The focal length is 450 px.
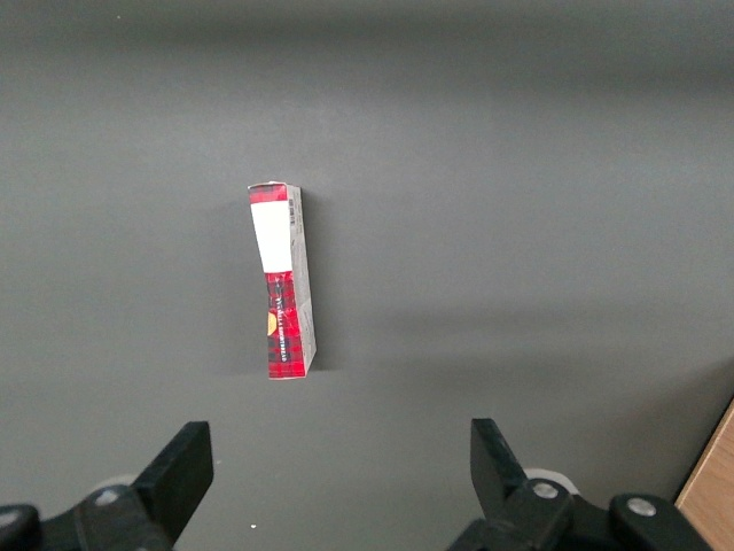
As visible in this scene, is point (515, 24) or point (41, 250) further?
point (41, 250)

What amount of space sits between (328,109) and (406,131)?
91 millimetres

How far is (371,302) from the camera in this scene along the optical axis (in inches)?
21.31

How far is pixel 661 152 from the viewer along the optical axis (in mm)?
506

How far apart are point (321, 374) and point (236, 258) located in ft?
0.583

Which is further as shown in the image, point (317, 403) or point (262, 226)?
point (317, 403)

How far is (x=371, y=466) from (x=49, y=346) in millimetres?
433

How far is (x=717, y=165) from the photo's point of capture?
1.672 feet

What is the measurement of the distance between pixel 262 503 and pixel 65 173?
0.479 metres

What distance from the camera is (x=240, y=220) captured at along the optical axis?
20.50 inches

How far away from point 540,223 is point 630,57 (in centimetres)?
20.0

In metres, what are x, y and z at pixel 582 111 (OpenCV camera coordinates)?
(0.238, -0.191, 0.497)

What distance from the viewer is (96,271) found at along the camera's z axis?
1.741 feet

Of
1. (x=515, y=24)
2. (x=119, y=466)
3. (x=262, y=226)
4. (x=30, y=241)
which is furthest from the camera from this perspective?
(x=119, y=466)

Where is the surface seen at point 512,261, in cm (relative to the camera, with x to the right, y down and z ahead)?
(16.9, -2.4, 53.0)

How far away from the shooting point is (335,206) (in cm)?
51.7

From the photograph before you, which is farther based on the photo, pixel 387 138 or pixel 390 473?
pixel 390 473

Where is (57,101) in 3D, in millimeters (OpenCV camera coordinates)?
(-349, -201, 495)

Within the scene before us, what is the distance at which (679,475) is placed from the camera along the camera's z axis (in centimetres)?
59.5

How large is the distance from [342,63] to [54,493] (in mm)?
665

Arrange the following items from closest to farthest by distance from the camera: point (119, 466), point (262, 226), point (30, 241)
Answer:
point (262, 226)
point (30, 241)
point (119, 466)

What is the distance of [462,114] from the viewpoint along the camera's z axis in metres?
0.498

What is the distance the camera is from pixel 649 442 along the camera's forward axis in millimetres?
582
